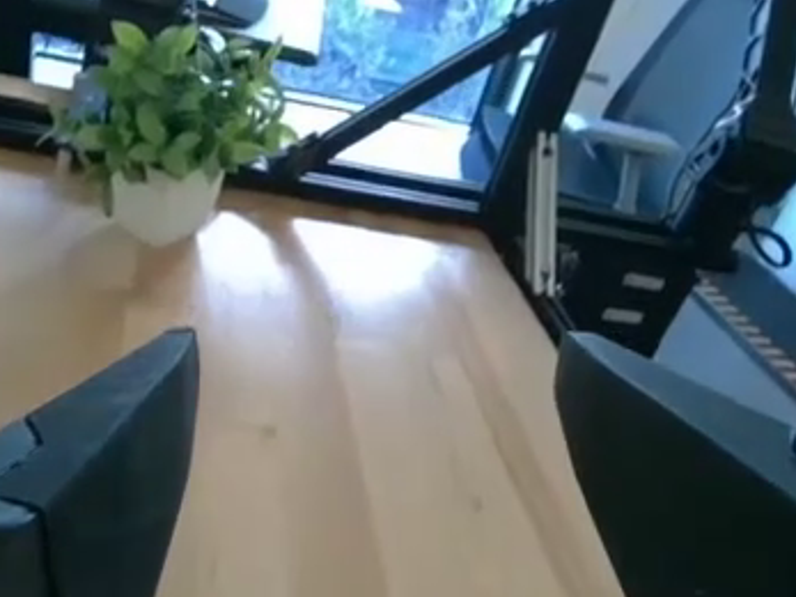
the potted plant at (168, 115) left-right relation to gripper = left
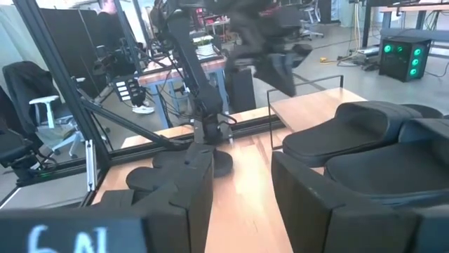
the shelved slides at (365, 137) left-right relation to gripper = right
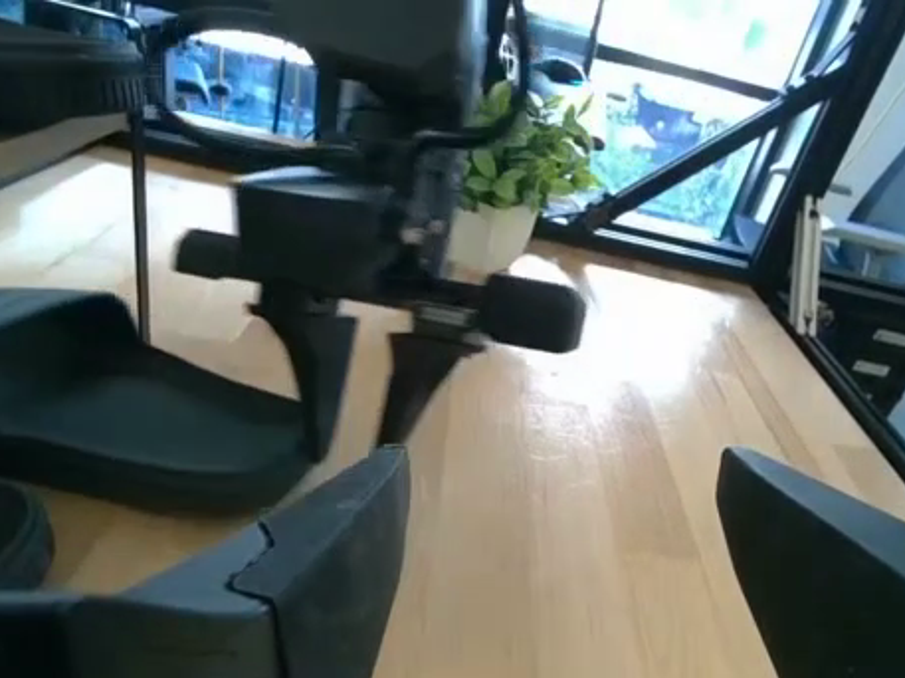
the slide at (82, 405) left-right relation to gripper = left
